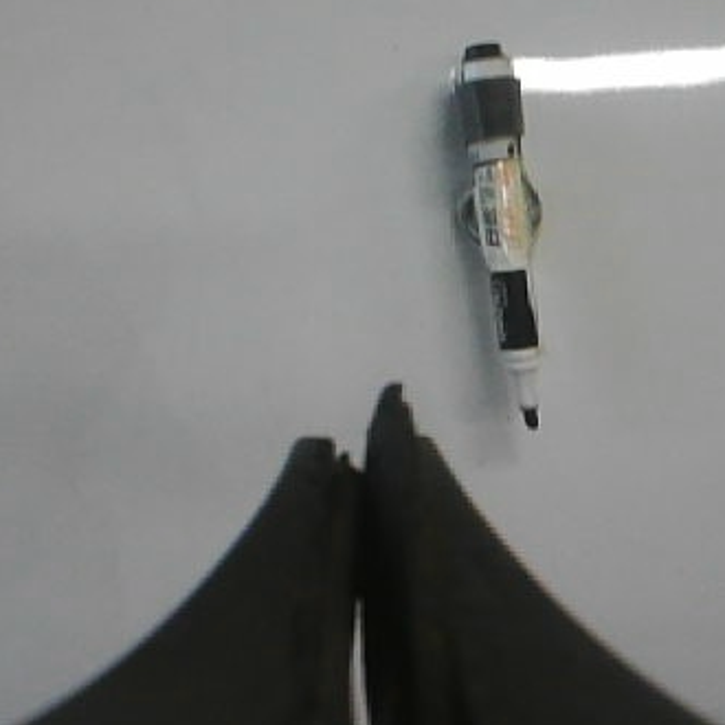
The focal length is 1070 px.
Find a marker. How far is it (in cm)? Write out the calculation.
Position in the image: (502, 205)
Edges: (494, 44), (507, 367)
Apparent size = √((507 - 494)² + (367 - 44)²) = 323 px
Physical size ≈ 10.8 cm
Depth = focal length × physical size / apparent size = 1070 × 10.8 / 323 = 35.8 cm
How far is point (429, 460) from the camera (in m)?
0.11
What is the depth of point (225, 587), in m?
0.09
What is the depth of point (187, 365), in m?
0.40
